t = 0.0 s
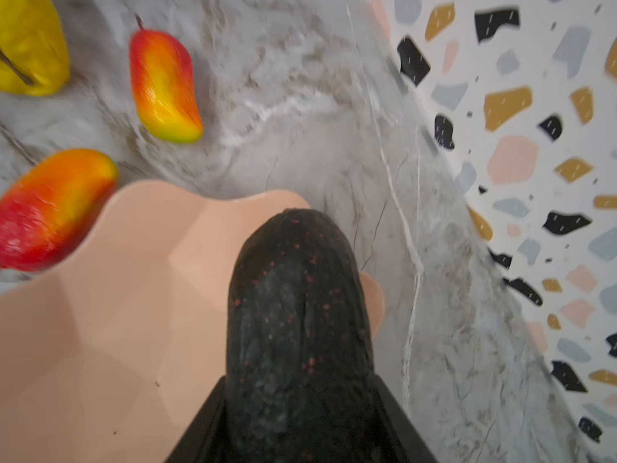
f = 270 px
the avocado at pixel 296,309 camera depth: 2.5 inches
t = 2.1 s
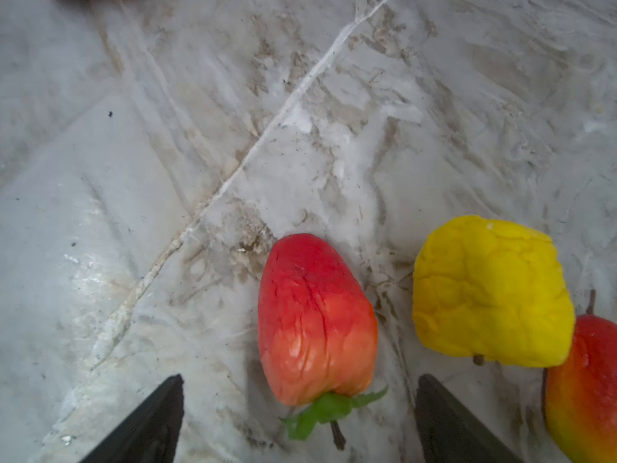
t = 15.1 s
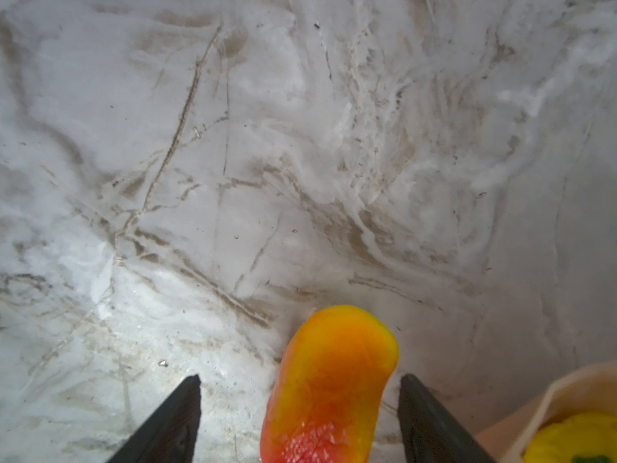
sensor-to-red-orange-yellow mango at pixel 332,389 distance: 4.0 inches
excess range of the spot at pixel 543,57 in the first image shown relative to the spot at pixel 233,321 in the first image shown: 8.6 inches
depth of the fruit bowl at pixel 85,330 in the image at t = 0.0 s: 6.3 inches
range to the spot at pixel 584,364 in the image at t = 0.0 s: 16.0 inches
